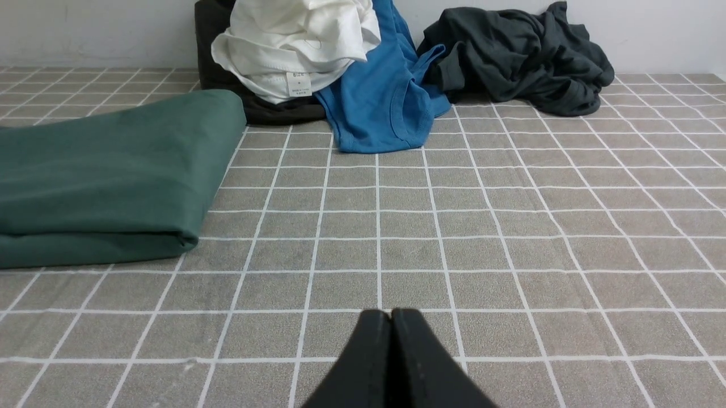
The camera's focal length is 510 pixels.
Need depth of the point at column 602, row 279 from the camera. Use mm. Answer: ~375 mm
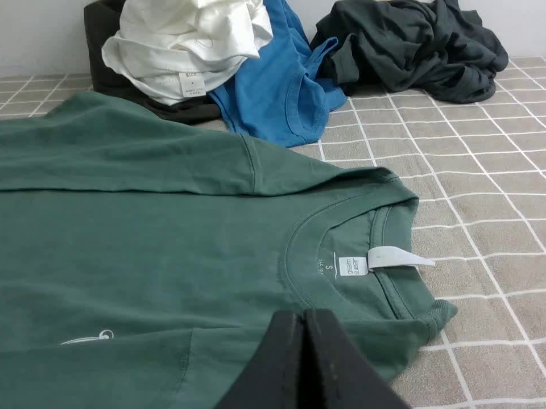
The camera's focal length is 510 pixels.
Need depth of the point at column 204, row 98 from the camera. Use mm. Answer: ~606 mm
